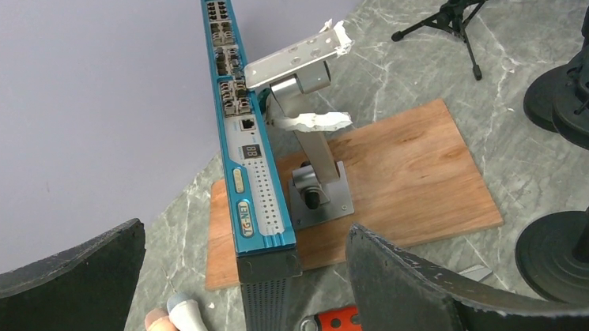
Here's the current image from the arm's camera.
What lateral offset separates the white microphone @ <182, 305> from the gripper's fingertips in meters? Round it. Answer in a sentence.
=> The lateral offset of the white microphone @ <182, 305> from the gripper fingertips is 0.12 m left.
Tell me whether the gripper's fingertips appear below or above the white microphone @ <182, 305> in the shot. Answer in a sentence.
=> In the shot, the gripper's fingertips are above the white microphone @ <182, 305>.
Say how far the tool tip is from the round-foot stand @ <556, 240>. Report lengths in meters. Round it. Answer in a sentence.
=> The round-foot stand @ <556, 240> sits 0.39 m from the gripper's fingertips.
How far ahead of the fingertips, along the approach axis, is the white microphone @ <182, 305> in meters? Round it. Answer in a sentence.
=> To be level with the white microphone @ <182, 305>, the gripper must still advance 0.11 m.
